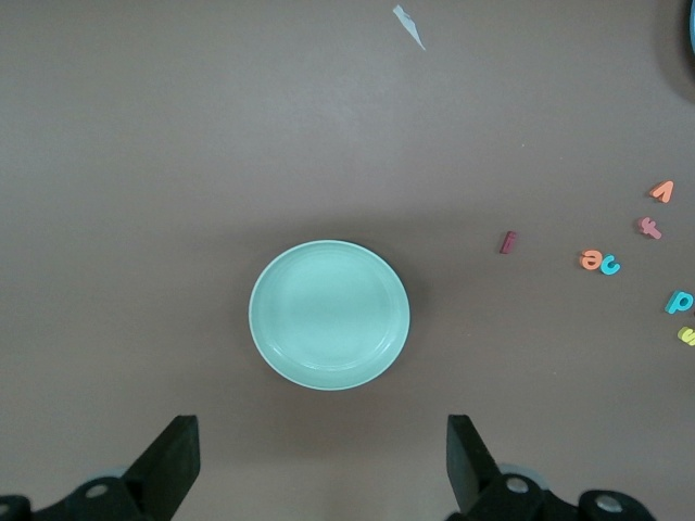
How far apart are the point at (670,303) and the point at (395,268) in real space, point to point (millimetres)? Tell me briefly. Just about 360 millimetres.
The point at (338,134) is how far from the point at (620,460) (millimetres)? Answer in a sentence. My estimate is 602 millimetres.
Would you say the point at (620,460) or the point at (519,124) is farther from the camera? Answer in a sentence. The point at (620,460) is the more distant one.
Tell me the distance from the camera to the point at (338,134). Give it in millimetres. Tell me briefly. 488 millimetres, roughly.
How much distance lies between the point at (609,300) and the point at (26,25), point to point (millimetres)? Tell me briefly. Around 759 millimetres.
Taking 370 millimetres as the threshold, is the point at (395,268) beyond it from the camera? Yes.
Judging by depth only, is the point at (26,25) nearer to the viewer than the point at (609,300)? Yes.
